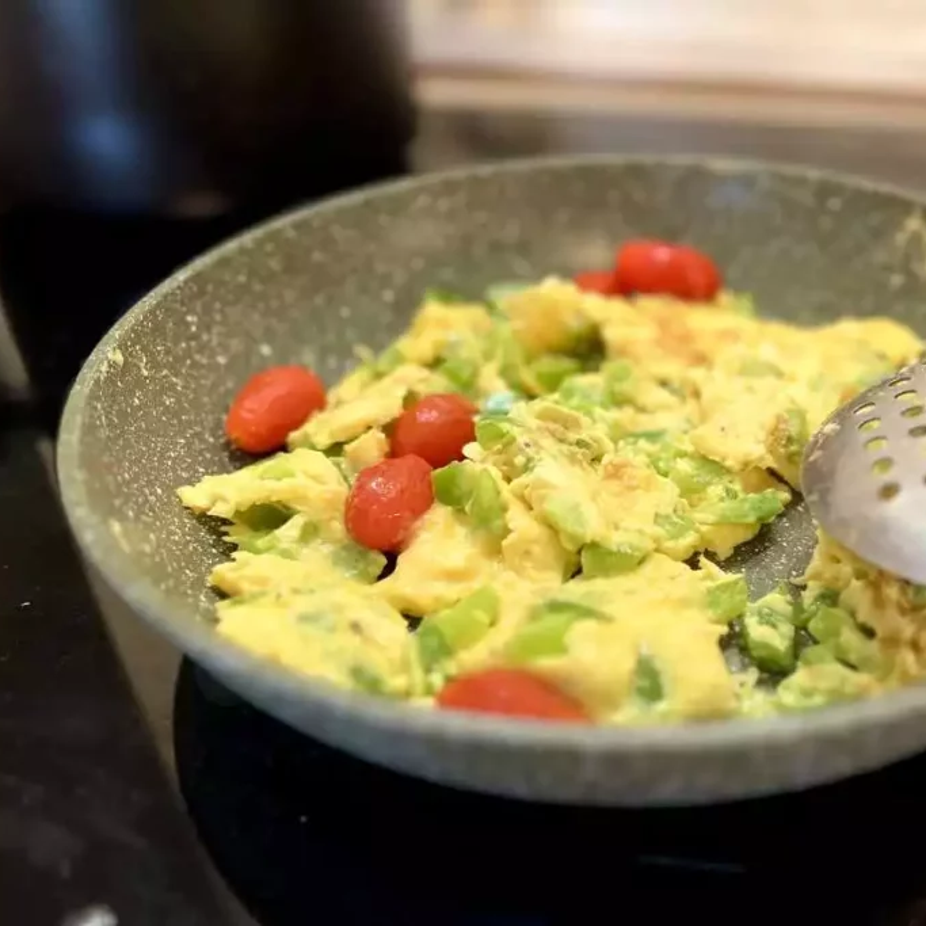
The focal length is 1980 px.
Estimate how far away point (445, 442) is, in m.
0.481
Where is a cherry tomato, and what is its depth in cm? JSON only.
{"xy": [510, 696], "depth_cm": 38.6}
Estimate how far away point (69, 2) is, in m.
0.541
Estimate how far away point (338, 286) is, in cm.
54.3
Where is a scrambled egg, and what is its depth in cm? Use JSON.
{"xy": [585, 518], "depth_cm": 43.5}
